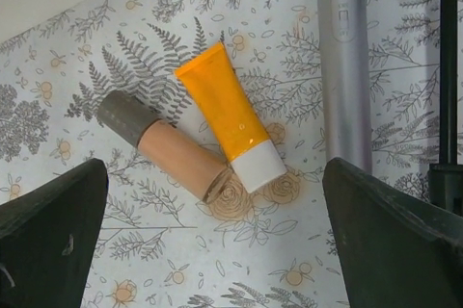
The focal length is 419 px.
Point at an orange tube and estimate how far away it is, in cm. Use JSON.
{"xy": [229, 113], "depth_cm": 31.6}
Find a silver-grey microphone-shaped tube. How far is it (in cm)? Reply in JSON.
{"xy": [341, 25], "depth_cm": 28.8}
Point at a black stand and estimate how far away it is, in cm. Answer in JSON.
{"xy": [445, 25], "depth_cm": 26.1}
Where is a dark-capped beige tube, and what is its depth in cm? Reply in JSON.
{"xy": [166, 146], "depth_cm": 31.4}
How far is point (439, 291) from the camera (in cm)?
7.2
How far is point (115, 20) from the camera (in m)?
0.375
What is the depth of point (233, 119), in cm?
31.3
